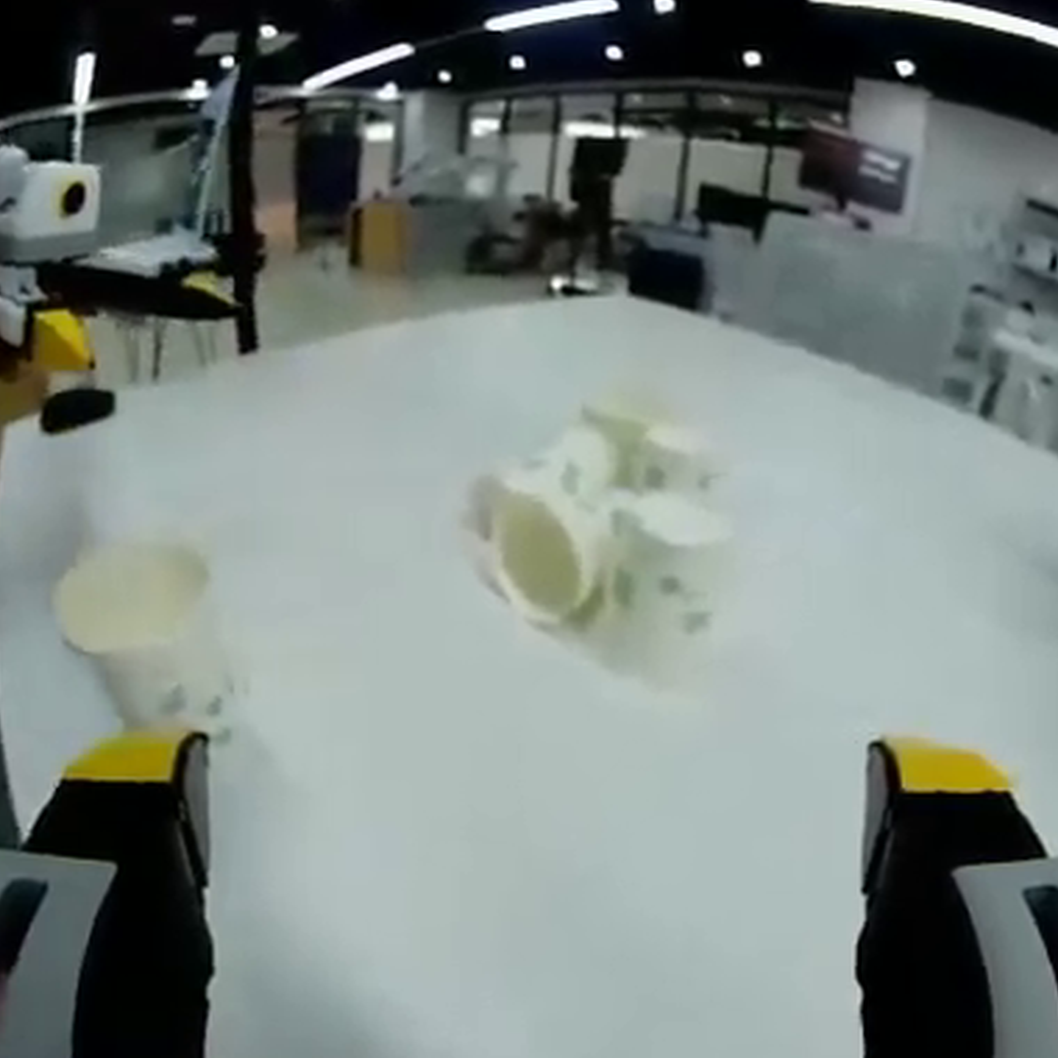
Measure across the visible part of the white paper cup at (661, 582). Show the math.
Physical size ≈ 5.7 cm
Endpoints: (609, 577), (722, 590)
Size in the image = √((722 − 609)² + (590 − 577)²) = 114 px
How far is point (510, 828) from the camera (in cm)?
21.3
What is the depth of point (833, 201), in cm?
245.3
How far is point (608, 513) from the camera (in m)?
0.33
